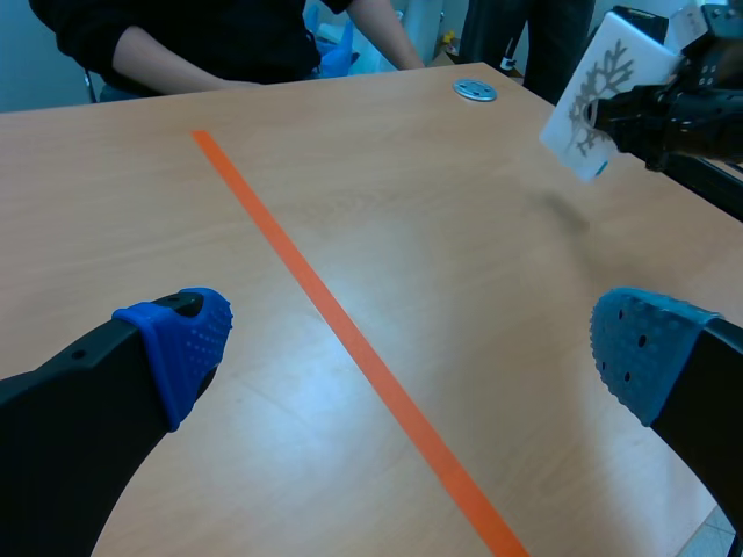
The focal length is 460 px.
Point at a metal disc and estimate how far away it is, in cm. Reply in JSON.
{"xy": [473, 89], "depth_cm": 73.7}
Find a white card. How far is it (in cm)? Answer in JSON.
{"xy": [622, 58], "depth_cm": 42.6}
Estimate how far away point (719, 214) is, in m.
0.61
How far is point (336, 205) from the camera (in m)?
0.48
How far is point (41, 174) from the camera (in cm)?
43.7
